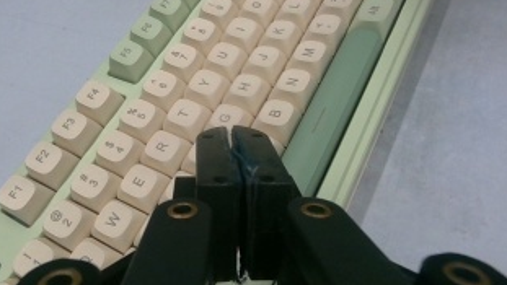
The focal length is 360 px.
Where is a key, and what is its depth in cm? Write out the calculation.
Pixel: (189, 114)
Edge pixels: (178, 134), (195, 102)
Apparent size = √((195 − 178)² + (134 − 102)²) = 36 px
Actual size ≈ 1.7 cm
Distance = focal length × actual size / apparent size = 360 × 1.7 / 36 = 17.0 cm
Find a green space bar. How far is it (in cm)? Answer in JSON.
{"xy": [331, 100], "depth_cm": 14.9}
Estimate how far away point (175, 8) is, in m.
0.19
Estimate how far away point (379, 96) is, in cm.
15.4
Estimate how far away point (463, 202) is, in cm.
14.5
